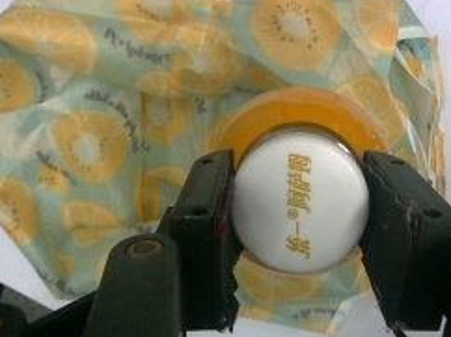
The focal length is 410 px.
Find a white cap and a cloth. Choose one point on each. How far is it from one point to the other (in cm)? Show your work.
White cap: pixel (300, 192), depth ≈ 9.2 cm
Cloth: pixel (127, 54), depth ≈ 22.5 cm
Offset in the image plane ≈ 10.9 cm
Depth offset = 22.5 - 9.2 = 13.3 cm
Straight-line distance = √(offset in the image plane² + depth offset²) = √(10.9² + 13.3²) = 17.2 cm
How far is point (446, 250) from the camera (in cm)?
7.5
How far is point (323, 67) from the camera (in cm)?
22.4
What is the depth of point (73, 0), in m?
0.217
